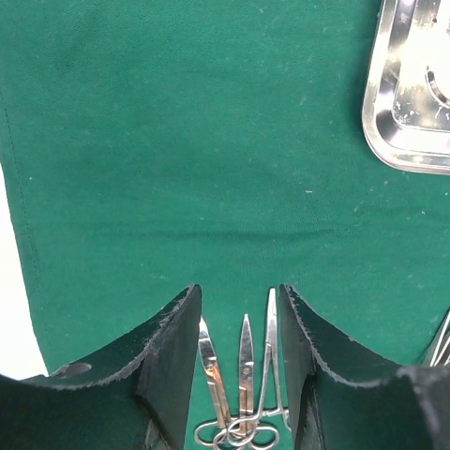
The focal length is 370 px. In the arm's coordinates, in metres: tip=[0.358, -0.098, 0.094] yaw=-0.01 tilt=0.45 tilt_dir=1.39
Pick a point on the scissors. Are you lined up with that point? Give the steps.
Scissors: at (239, 430)
Spot straight below the gripper: (235, 218)
Error right in the picture ~ 0.001 m
Error up in the picture ~ -0.185 m
Picture right, in the arm's axes = (cos(yaw), sin(yaw)) = (cos(-0.01), sin(-0.01)) = (1.000, -0.010)
Picture up, in the arm's axes = (-sin(yaw), cos(yaw)) = (0.010, 1.000)
Move = error right * picture right + error up * picture up = 0.001 * (1.000, -0.010) + (-0.185) * (0.010, 1.000) = (-0.001, -0.185) m
New position = tip + move = (0.358, -0.098) + (-0.001, -0.185) = (0.357, -0.283) m
Length of the move = sqrt((-0.001)**2 + (-0.185)**2) = 0.185 m
Lined up (within 0.02 m)? 0.185 >= 0.02, so no
